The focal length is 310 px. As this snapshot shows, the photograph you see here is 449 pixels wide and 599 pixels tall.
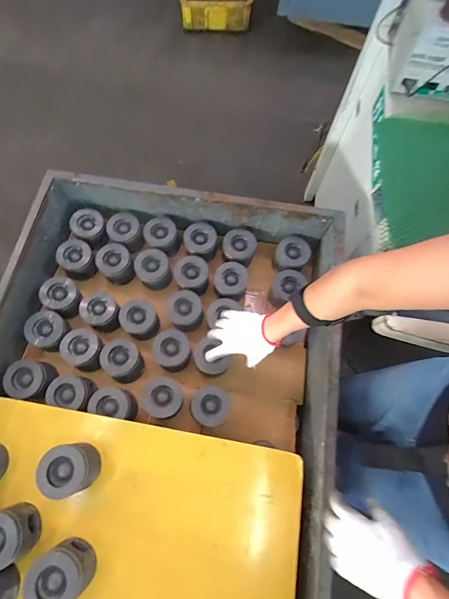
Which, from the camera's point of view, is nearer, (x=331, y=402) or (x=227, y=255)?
(x=331, y=402)

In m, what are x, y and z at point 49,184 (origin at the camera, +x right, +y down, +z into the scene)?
(-0.423, -0.277, 0.754)

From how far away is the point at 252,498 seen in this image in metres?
0.598

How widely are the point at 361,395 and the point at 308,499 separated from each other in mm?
243

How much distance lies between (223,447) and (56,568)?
1.078 ft

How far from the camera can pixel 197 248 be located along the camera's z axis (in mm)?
814

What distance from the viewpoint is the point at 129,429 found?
612mm

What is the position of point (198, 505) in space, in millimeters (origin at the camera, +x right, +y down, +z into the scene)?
(-49, 392, 587)

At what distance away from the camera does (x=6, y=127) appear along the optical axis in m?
1.897

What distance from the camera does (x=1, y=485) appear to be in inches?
22.90

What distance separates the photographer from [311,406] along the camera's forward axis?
73.2 cm

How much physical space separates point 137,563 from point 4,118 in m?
2.340

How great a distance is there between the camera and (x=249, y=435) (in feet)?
2.376

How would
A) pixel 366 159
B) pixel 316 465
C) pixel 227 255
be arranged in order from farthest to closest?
pixel 366 159, pixel 227 255, pixel 316 465

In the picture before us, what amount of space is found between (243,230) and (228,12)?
186.1cm

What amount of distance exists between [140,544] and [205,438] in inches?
8.26

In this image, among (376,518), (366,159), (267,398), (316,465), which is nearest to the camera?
(376,518)

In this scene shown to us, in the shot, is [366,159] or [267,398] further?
[366,159]

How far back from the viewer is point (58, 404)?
2.134 feet

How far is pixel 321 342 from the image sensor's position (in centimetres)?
72.9

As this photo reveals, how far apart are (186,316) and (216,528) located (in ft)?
1.403

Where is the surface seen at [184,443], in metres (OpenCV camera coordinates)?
(-0.079, 0.287, 0.615)

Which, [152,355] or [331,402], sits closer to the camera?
[331,402]
